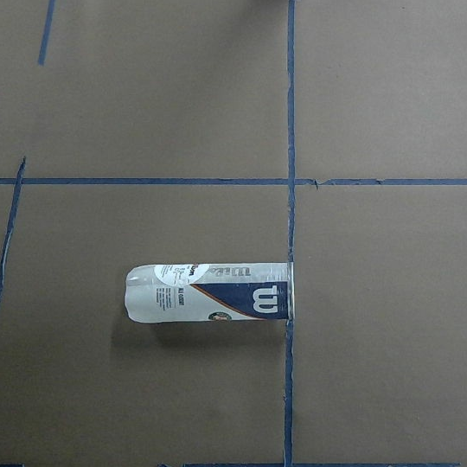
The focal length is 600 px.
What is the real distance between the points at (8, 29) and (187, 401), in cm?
67.8
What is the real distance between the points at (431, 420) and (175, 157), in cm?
52.3
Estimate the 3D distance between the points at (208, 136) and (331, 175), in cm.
19.9
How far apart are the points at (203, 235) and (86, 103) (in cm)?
29.4
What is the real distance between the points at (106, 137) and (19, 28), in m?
0.258
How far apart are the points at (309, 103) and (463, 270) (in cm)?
34.9
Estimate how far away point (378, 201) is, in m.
0.889
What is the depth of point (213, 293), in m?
0.759
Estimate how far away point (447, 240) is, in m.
0.863
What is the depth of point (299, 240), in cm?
86.1
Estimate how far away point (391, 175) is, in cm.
89.9
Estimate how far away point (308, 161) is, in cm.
90.7
